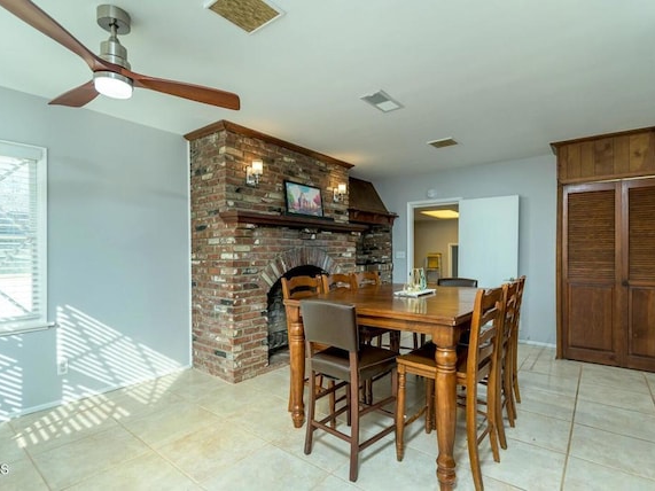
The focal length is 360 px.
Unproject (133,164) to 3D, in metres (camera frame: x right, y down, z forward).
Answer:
(-1.80, -0.75, 3.33)

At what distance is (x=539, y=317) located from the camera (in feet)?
14.9

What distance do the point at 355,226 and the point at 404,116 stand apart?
1752mm

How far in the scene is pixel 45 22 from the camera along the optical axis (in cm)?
139

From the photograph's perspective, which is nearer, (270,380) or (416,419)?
(416,419)

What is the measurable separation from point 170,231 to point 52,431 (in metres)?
1.84

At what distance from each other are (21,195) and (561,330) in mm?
5254

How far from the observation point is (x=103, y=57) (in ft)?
5.97

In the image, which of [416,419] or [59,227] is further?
[59,227]

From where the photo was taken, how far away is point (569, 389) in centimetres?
312

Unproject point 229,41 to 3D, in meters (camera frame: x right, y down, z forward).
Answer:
(-0.56, -1.17, 2.06)

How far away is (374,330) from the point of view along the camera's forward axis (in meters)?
3.03

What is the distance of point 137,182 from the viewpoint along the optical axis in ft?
11.0

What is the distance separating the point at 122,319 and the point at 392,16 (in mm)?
3184

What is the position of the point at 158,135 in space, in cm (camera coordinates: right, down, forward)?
(-165, -107, 351)

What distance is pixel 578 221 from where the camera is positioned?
387cm

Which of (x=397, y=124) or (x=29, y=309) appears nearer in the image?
(x=29, y=309)

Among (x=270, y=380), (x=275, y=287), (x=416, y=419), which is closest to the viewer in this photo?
(x=416, y=419)

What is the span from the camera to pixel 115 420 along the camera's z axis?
8.55 feet

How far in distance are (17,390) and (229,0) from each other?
3066mm

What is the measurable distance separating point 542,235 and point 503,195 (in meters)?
0.71

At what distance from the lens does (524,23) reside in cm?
191

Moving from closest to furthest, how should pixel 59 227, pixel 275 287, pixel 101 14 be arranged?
pixel 101 14 < pixel 59 227 < pixel 275 287
